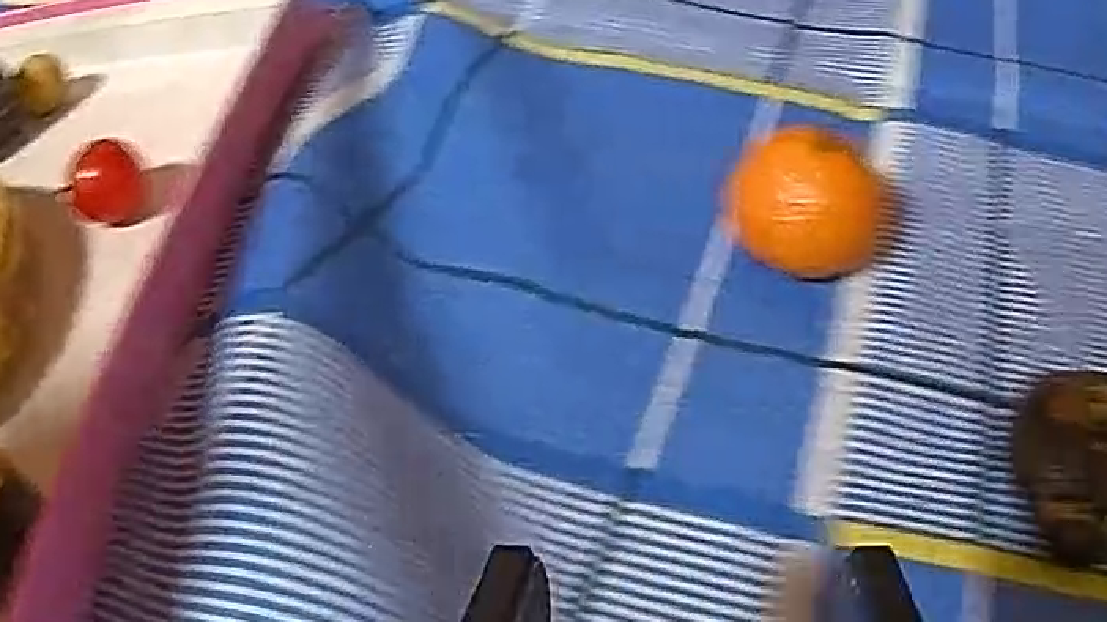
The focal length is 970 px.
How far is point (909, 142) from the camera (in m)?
0.30
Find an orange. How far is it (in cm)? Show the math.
Location: (810, 205)
Edge pixels: (730, 174), (886, 230)
Size in the image = sqrt((886 - 730)^2 + (230 - 174)^2) = 166 px
Real size: about 4.3 cm
Distance = focal length * real size / size in the image = 970 * 4.3 / 166 = 25.1 cm
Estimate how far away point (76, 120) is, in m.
0.30
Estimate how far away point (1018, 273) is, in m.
0.26
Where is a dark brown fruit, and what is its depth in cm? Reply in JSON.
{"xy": [1099, 454], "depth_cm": 19.2}
